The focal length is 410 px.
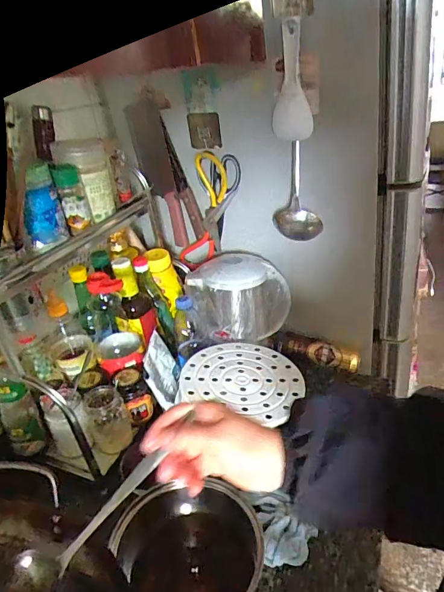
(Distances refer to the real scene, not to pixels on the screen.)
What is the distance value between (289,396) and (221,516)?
0.21 meters

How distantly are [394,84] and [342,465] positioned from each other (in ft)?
2.30

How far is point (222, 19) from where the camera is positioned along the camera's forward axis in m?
0.63

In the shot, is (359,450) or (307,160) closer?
(359,450)

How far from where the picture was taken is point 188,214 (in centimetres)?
90.2

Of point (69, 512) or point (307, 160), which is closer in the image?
point (69, 512)

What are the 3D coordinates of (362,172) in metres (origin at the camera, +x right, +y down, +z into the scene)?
(0.338, -0.298, 0.985)

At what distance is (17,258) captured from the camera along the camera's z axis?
56.8 centimetres

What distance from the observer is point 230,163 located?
84.1 cm

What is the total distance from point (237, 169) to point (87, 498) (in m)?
0.66

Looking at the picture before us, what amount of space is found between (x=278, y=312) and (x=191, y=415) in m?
0.52

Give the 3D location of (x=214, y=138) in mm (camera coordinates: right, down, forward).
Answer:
(-15, -323, 839)

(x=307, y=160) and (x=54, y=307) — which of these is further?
(x=307, y=160)

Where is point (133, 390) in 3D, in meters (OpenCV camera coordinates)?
(-0.153, 0.164, 0.711)

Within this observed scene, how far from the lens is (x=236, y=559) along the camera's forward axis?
56.4cm

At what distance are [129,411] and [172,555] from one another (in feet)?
0.78

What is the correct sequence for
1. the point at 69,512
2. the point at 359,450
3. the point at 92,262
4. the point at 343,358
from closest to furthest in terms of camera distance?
1. the point at 359,450
2. the point at 69,512
3. the point at 92,262
4. the point at 343,358

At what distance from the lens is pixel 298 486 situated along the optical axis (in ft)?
1.08

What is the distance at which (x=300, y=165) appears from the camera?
35.10 inches

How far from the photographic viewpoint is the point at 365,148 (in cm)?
91.1

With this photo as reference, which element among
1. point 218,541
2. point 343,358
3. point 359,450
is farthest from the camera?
point 343,358

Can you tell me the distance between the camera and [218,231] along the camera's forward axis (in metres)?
0.90

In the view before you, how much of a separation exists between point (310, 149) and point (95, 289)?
51.1 cm
